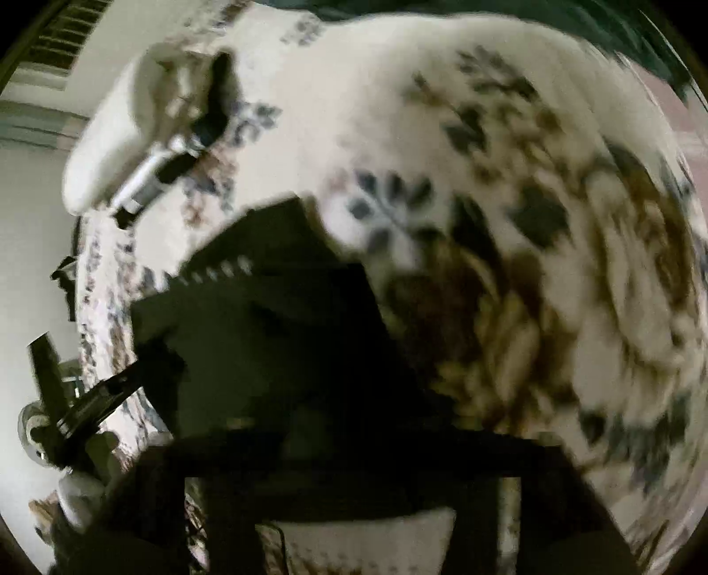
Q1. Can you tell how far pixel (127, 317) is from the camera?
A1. Estimated at 393mm.

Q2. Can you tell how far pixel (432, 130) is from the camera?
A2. Estimated at 193mm.

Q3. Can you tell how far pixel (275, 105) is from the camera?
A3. Estimated at 261mm.

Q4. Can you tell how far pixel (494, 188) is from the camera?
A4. Estimated at 176mm.

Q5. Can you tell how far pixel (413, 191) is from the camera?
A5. Estimated at 200mm.

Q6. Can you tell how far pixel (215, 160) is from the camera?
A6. Estimated at 298mm.

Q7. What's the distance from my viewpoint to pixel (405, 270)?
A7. Depth: 202mm.

